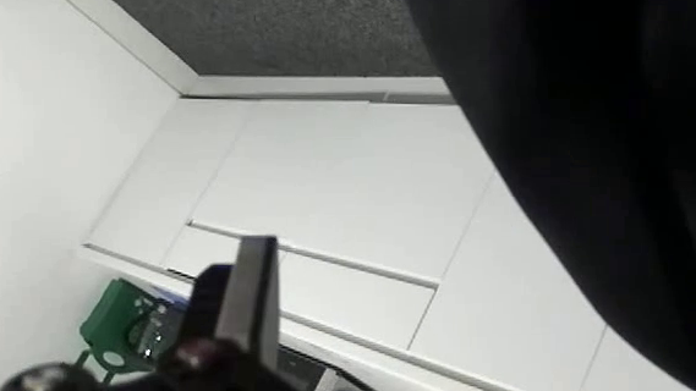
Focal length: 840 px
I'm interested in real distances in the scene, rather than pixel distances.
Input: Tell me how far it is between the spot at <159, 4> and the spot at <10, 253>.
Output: About 108 centimeters.
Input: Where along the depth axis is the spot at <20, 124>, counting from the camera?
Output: About 308 centimeters.
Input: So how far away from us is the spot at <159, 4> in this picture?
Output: About 306 centimeters.
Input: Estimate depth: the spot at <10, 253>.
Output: About 311 centimeters.
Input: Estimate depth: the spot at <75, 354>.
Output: About 332 centimeters.
